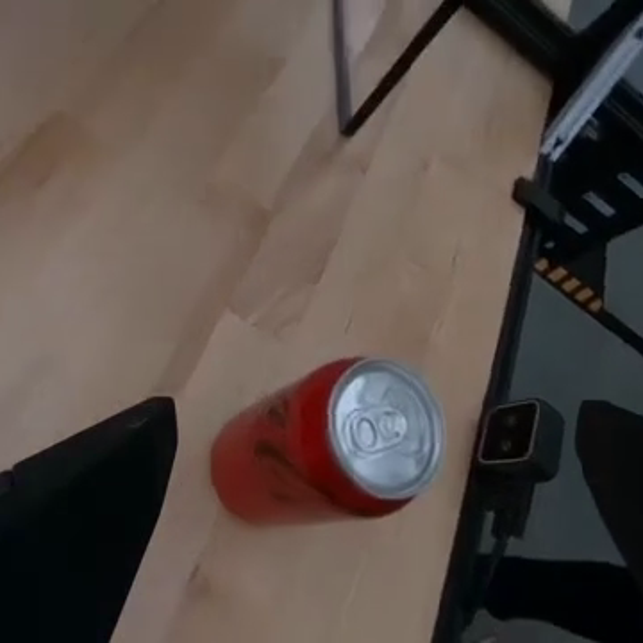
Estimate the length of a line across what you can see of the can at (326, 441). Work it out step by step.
True size ≈ 5.9 cm
Edge pixels: (320, 367), (333, 519)
Apparent size = √((333 - 320)² + (519 - 367)²) = 153 px
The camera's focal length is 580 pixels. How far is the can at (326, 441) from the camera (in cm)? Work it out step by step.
Distance = focal length · true size / apparent size = 580 · 5.9 / 153 = 22.4 cm
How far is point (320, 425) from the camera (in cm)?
21.2
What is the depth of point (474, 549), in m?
0.369
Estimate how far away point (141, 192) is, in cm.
34.2
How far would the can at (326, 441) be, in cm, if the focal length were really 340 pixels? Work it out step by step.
Distance = focal length · true size / apparent size = 340 · 5.9 / 153 = 13.1 cm
